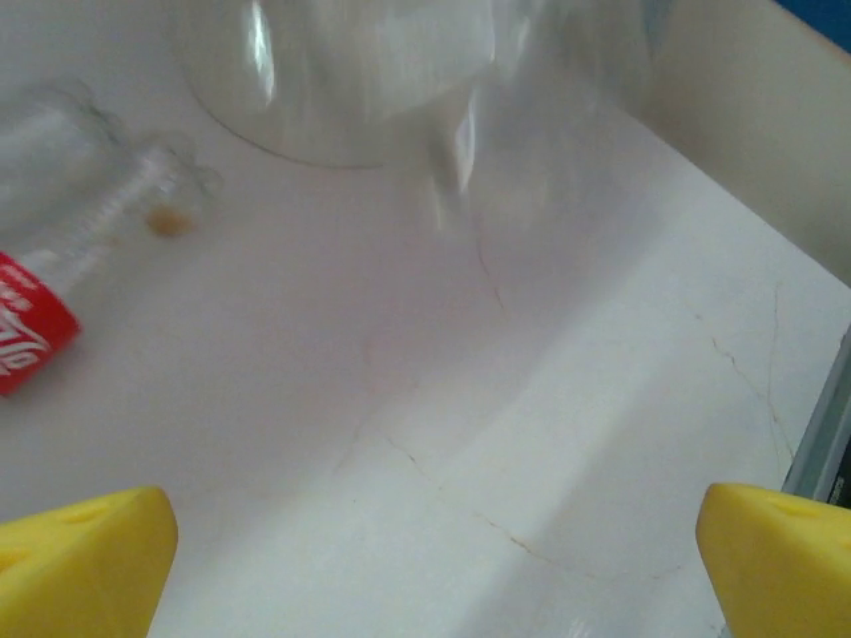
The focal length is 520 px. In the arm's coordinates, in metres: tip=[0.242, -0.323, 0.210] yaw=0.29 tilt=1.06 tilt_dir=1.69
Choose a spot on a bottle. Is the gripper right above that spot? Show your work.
Bottle: at (60, 271)
Where the gripper would land: (319, 607)
Gap right in the image: about -0.141 m
Gap up in the image: about 0.132 m
Image right, in the arm's axes = (cos(yaw), sin(yaw)) = (cos(0.29), sin(0.29)) = (0.958, 0.286)
Image up, in the arm's axes = (-sin(yaw), cos(yaw)) = (-0.286, 0.958)
Move = gap right * image right + gap up * image up = -0.141 * (0.958, 0.286) + 0.132 * (-0.286, 0.958) = (-0.173, 0.086) m
New position = tip + move = (0.242, -0.323) + (-0.173, 0.086) = (0.069, -0.237) m
Distance to move = sqrt((-0.173)^2 + 0.086^2) = 0.193 m
Lined up (within 0.02 m)? 0.193 >= 0.02, so no
